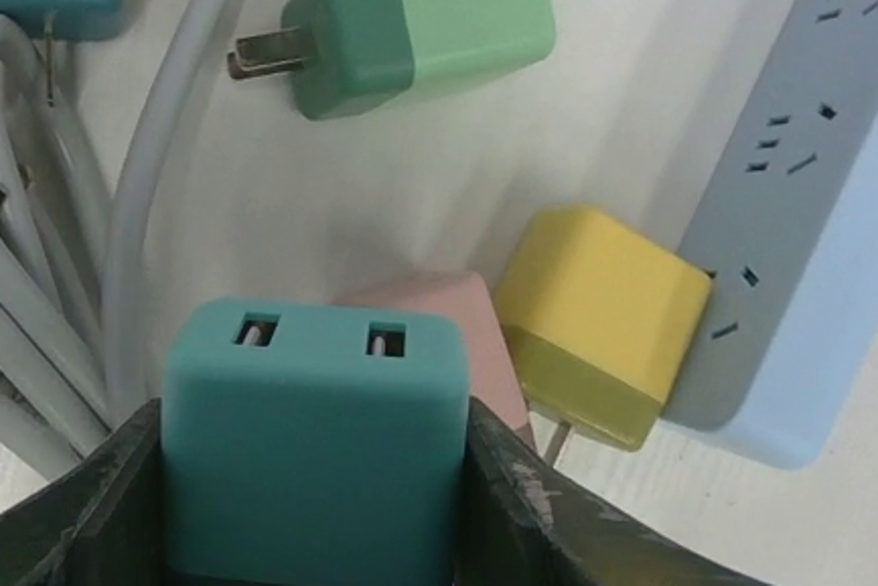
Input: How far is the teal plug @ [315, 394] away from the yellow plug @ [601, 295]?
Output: about 10.1 centimeters
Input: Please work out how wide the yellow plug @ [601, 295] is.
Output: about 4.3 centimeters
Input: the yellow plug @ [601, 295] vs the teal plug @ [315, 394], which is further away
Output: the yellow plug
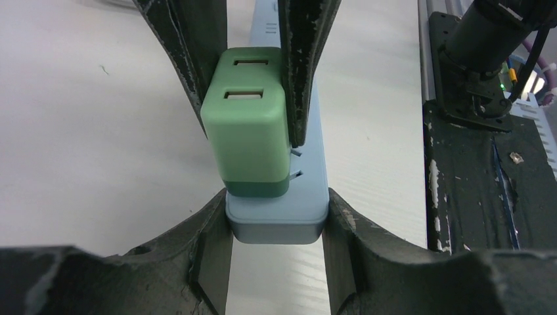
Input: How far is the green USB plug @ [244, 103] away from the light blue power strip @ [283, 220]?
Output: about 5.0 centimeters
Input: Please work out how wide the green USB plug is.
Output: about 2.5 centimeters
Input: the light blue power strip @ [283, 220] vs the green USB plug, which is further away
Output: the light blue power strip
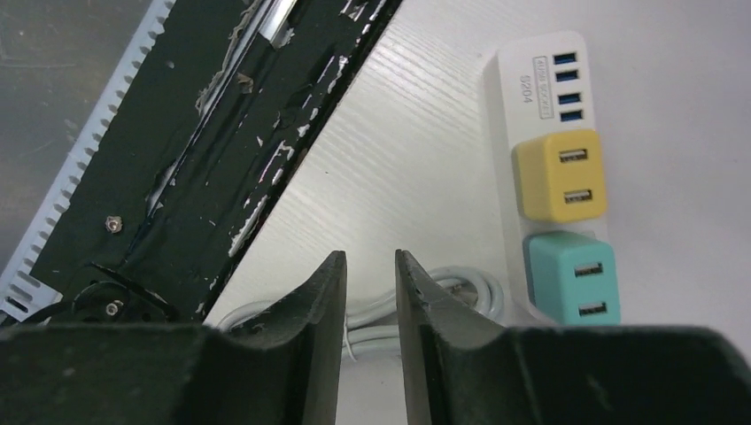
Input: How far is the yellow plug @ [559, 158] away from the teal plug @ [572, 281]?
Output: about 5.4 centimeters
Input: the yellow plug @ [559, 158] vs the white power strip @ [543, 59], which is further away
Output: the white power strip
